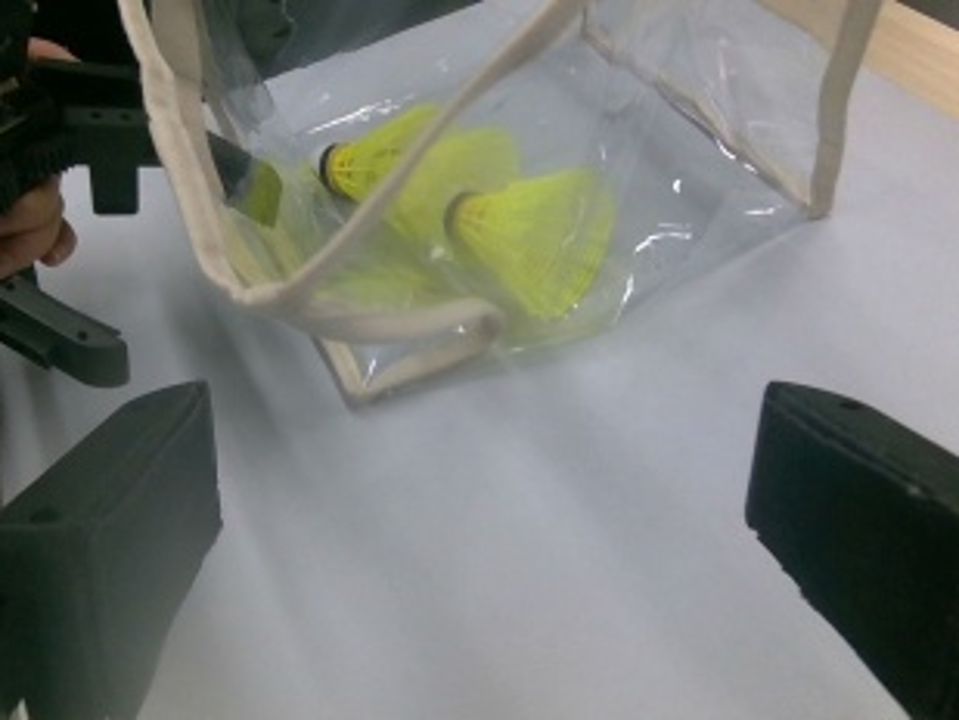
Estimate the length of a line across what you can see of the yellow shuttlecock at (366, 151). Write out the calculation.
Physical size ≈ 5.8 cm
Edges: (331, 187), (413, 106)
Size in pixels = √((413 - 331)² + (187 - 106)²) = 115 px
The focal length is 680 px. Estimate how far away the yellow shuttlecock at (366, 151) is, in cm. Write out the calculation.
Depth = focal length × physical size / size in pixels = 680 × 5.8 / 115 = 34.3 cm
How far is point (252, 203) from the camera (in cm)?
25.7
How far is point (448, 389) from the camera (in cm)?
29.3
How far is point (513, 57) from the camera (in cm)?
15.7
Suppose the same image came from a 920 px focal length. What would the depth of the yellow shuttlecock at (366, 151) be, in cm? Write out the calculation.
Depth = focal length × physical size / size in pixels = 920 × 5.8 / 115 = 46.4 cm
